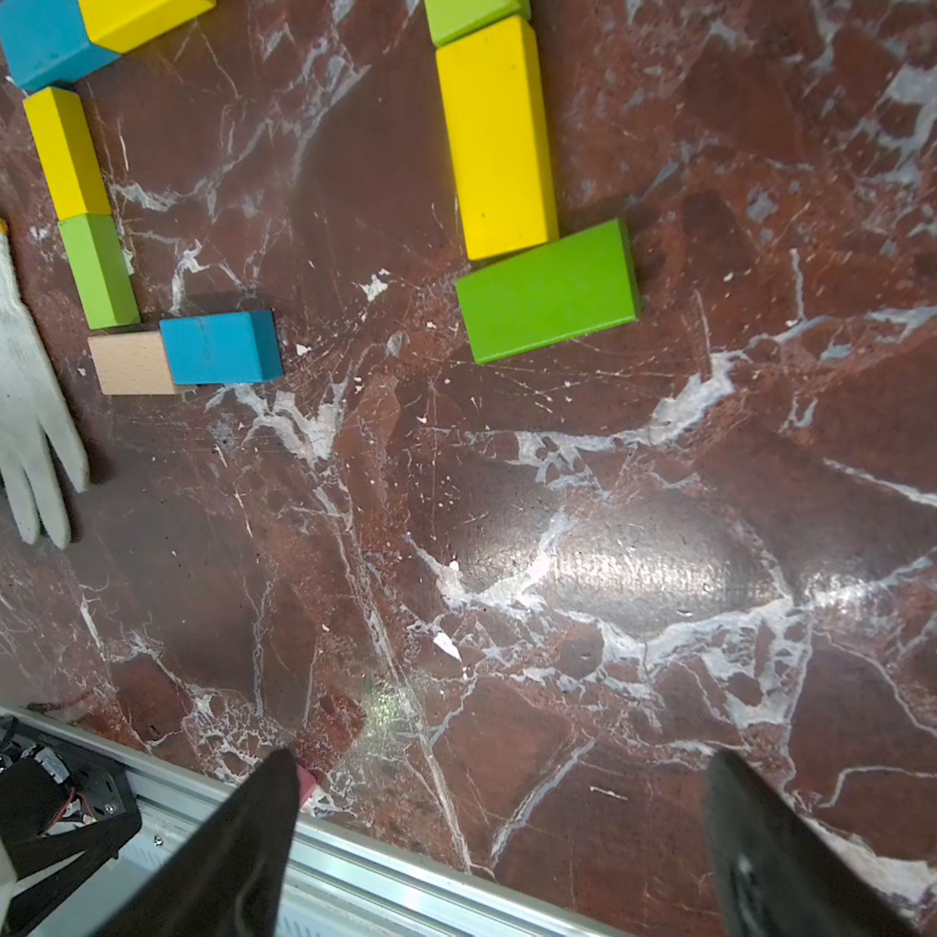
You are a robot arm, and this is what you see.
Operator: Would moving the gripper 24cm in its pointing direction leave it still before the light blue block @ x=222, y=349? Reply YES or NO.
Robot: NO
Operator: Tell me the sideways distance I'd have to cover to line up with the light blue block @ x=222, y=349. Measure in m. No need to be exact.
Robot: left: 0.13m
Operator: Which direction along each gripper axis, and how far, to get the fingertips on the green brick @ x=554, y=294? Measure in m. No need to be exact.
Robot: right: 0.02m, up: 0.06m, forward: 0.12m
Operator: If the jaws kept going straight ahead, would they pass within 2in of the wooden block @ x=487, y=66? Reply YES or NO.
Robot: NO
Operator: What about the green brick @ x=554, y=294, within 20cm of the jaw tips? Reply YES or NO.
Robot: YES
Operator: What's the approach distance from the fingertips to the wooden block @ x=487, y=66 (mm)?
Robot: 137mm
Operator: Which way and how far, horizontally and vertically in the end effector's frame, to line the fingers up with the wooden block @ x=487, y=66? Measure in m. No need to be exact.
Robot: left: 0.01m, up: 0.12m
